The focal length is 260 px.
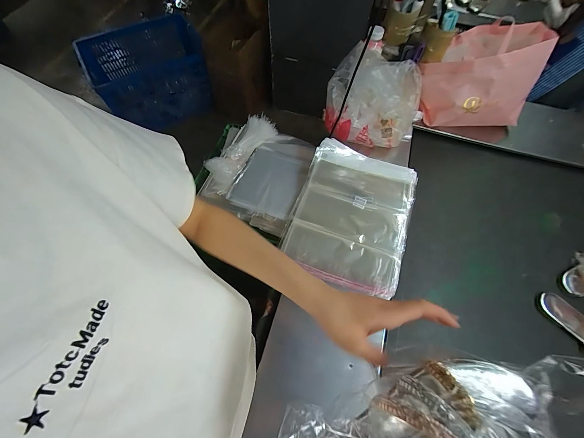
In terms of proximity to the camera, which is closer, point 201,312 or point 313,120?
point 201,312

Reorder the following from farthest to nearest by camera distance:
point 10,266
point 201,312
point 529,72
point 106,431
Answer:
1. point 529,72
2. point 201,312
3. point 106,431
4. point 10,266

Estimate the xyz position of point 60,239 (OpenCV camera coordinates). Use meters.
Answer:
(-0.154, 0.013, 0.177)

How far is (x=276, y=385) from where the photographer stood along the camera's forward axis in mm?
770

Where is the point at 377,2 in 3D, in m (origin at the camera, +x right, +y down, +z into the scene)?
(0.385, -0.971, 1.188)

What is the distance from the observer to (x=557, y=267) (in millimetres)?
655

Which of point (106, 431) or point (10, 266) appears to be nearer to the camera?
point (10, 266)

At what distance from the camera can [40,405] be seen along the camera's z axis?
156 mm

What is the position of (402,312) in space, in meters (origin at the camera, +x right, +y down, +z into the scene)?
(0.115, 0.098, 0.275)

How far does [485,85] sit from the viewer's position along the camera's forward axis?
69.2 centimetres

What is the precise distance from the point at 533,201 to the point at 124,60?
8.703 feet

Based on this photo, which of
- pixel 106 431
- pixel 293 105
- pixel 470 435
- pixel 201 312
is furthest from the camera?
pixel 293 105

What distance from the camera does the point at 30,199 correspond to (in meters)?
0.167

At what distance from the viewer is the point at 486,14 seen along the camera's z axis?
1.109m

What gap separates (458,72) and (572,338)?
0.684m

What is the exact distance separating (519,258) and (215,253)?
0.747 meters

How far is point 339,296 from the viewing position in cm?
29.5

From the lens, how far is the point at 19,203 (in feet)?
0.529

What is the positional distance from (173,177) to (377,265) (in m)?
0.476

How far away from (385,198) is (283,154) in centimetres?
32.5

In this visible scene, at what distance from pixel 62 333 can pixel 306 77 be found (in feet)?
5.779

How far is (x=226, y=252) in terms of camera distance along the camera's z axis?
0.360 metres

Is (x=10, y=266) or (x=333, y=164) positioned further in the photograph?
(x=333, y=164)
